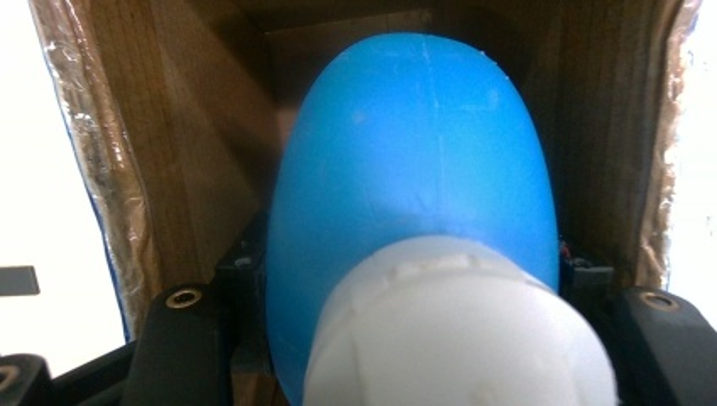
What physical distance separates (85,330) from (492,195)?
297 millimetres

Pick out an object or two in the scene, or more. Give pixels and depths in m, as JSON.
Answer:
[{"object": "blue bottle", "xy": [415, 159], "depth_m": 0.072}]

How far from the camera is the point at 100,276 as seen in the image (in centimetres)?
24.7

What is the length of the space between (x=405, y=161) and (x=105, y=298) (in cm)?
26.5

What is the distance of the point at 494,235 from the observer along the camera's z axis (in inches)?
2.84

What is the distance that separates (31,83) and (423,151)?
264 millimetres

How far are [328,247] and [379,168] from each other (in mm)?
19

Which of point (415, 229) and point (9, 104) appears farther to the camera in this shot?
point (9, 104)

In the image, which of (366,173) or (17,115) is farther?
(17,115)

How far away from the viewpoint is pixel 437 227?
70 mm

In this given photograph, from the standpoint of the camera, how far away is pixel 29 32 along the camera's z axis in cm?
21.3

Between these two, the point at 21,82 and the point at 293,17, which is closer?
the point at 293,17

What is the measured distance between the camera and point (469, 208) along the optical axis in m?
0.07

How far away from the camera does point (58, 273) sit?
24.7 centimetres

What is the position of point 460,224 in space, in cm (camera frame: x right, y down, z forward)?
(2.0, 0.4, 7.1)

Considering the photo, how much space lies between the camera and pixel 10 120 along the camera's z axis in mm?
225

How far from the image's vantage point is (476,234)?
71 mm

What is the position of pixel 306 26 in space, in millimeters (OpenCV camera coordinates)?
(-29, -100, 207)
